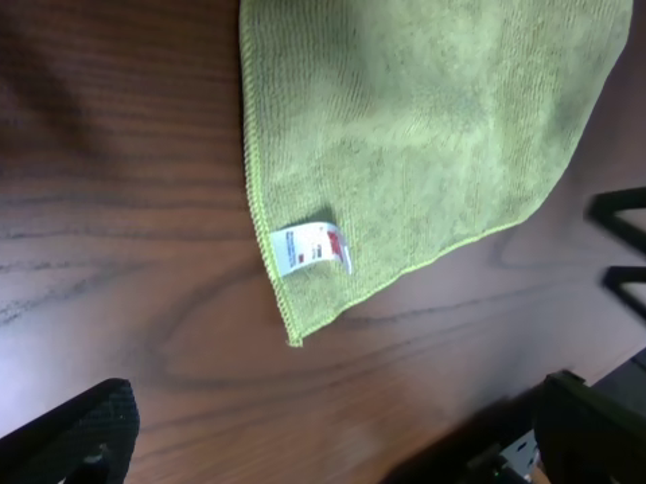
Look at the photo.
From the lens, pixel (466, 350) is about 33 cm away.
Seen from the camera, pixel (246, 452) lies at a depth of 22 cm.
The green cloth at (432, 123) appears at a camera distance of 22 cm.
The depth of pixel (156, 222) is 16 cm.
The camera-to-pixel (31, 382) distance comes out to 15 cm.
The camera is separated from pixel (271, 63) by 16 cm.
